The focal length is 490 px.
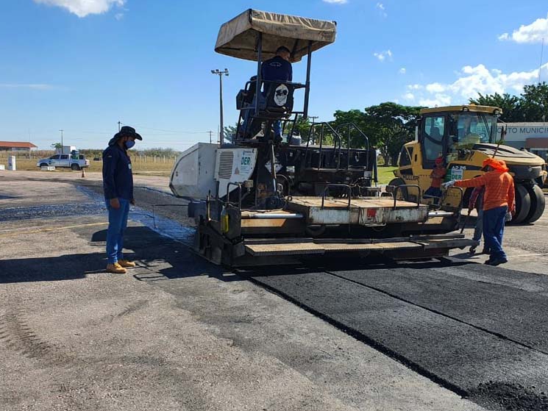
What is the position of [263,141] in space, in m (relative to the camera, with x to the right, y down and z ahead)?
(-0.15, -0.95, 7.36)

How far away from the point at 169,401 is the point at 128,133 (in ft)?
13.7

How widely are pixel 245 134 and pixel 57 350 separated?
15.6 feet

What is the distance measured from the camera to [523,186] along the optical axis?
11955 mm

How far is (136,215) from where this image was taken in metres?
12.0

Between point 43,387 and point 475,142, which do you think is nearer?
point 43,387

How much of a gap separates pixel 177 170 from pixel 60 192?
1113 cm

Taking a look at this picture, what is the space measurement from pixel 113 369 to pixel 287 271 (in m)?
3.15

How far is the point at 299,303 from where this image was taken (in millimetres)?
4957

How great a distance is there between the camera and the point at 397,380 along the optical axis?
3.39 metres

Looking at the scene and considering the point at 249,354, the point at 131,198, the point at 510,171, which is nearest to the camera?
the point at 249,354

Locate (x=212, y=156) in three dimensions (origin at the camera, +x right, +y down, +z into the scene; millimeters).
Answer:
(-1063, -857, 8592)

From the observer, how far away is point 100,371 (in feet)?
11.1

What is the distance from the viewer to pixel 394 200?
6869mm

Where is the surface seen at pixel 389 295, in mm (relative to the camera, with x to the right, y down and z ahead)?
(1224, 960, 5257)

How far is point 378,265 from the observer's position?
22.0 ft

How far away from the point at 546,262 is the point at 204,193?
5.58 meters

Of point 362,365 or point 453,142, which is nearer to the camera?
point 362,365

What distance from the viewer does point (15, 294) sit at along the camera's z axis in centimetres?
513

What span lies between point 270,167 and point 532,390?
481 cm

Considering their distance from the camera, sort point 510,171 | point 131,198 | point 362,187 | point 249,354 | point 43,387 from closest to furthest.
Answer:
point 43,387, point 249,354, point 131,198, point 362,187, point 510,171

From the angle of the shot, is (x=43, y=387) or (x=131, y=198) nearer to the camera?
(x=43, y=387)

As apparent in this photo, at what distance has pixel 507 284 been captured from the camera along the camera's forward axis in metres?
5.94
